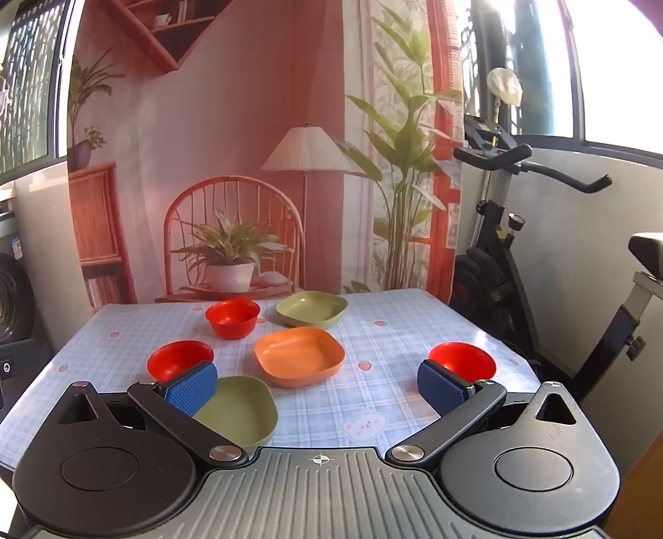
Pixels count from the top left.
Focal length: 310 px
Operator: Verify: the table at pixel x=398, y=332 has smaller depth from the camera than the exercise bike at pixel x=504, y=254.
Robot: yes
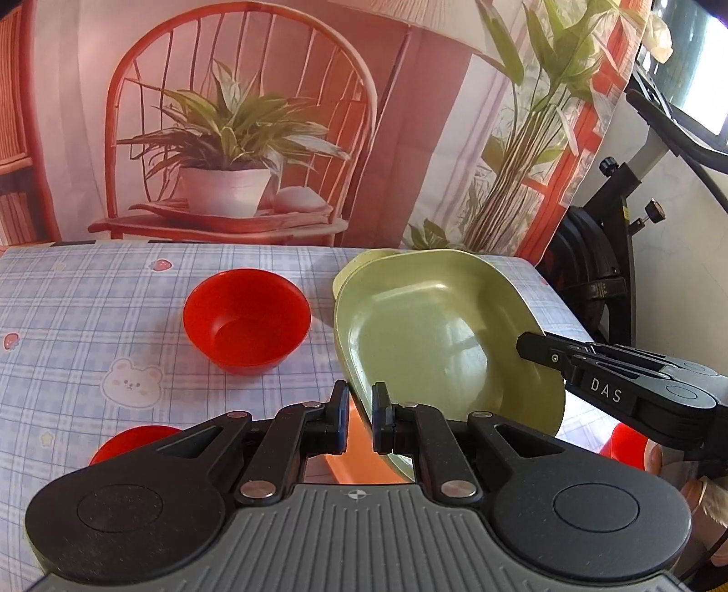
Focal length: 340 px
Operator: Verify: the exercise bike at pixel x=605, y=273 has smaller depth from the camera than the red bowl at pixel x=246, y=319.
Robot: no
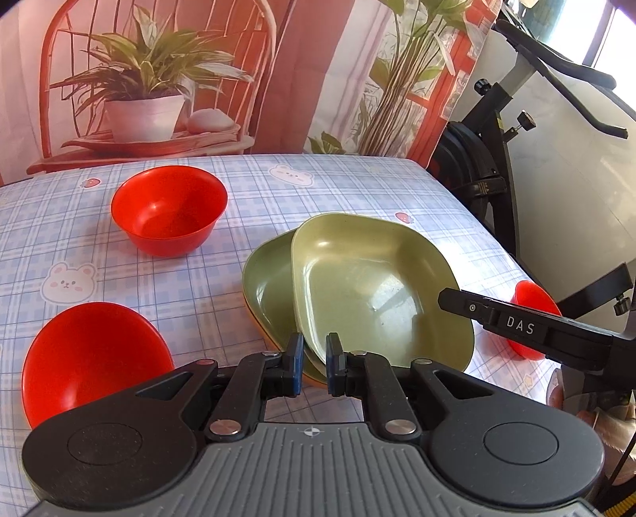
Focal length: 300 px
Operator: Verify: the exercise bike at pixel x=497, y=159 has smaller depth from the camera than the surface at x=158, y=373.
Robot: no
